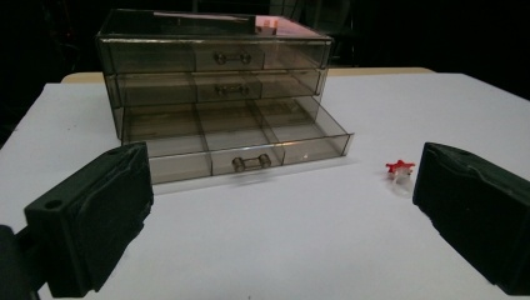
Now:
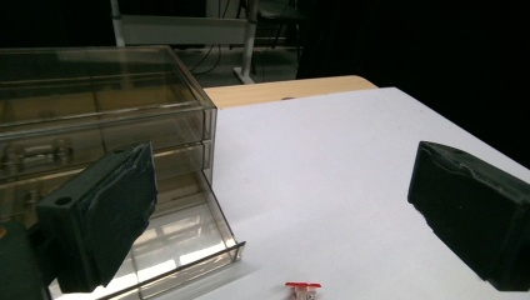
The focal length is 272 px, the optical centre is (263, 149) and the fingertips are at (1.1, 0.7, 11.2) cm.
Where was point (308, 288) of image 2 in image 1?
[404, 167]
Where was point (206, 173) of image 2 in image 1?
[316, 98]
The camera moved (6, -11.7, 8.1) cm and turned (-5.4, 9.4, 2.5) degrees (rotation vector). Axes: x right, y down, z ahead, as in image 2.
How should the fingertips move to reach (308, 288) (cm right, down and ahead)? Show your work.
Same point in image 1: (404, 167)
Lens distortion: small
Without the rotation = (404, 167) rotated by (5.4, -9.4, -2.5) degrees = (351, 136)
Disparity in y = 136 − 288 = -152 px
Pixels from centre = 136 − 149 = -13 px
Depth = (focal length × move down − pixels from centre × move ahead) ÷ disparity = (272 × (-11.7) − (-13) × 8.1) ÷ (-152) = (-3182.4 − (-105.3)) ÷ (-152) = -3077.1 ÷ (-152) = 20.2 cm
Right of the camera = (x − centre x) × depth ÷ focal length = (308 − 263) × 20.2 ÷ 272 = 3.3 cm
Down from the camera = (y − centre y) × depth ÷ focal length = (288 − 149) × 20.2 ÷ 272 = 10.3 cm
From the fingertips = (right, down, depth) − fingertips = (3.3, 10.3, 20.2) − (1.1, 0.7, 11.2) = (2.2, 9.6, 9.0) cm
Between the fingers? no
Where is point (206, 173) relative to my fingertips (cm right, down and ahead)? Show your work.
Same point in image 1: (316, 98)
Lens distortion: small
Without the rotation = (316, 98) rotated by (5.4, -9.4, -2.5) degrees = (269, 71)
Disparity in y = 71 − 173 = -102 px
Pixels from centre = 71 − 149 = -78 px
Depth = (focal length × move down − pixels from centre × move ahead) ÷ disparity = (272 × (-11.7) − (-78) × 8.1) ÷ (-102) = (-3182.4 − (-631.8)) ÷ (-102) = -2550.6 ÷ (-102) = 25.0 cm
Right of the camera = (x − centre x) × depth ÷ focal length = (206 − 263) × 25.0 ÷ 272 = -5.2 cm
Down from the camera = (y − centre y) × depth ÷ focal length = (173 − 149) × 25.0 ÷ 272 = 2.2 cm
From the fingertips = (right, down, depth) − fingertips = (-5.2, 2.2, 25.0) − (1.1, 0.7, 11.2) = (-6.3, 1.5, 13.8) cm
Between the fingers? no
